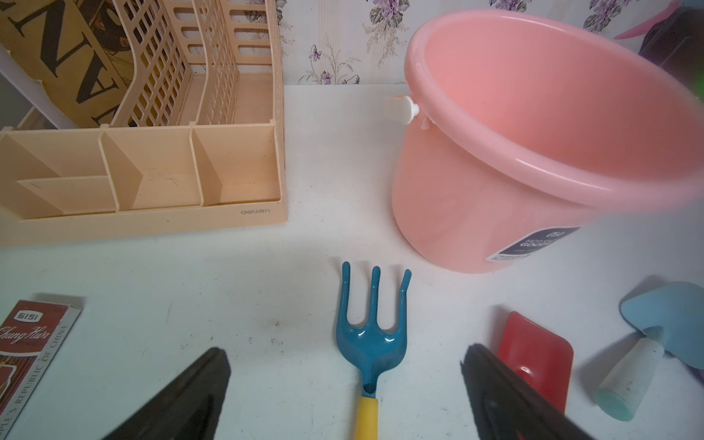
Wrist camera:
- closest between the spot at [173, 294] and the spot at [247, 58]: spot at [173, 294]
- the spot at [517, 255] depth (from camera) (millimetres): 225
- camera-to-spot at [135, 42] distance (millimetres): 293
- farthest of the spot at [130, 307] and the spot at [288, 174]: spot at [288, 174]
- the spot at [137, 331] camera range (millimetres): 237
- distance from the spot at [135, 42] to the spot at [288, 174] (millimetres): 225
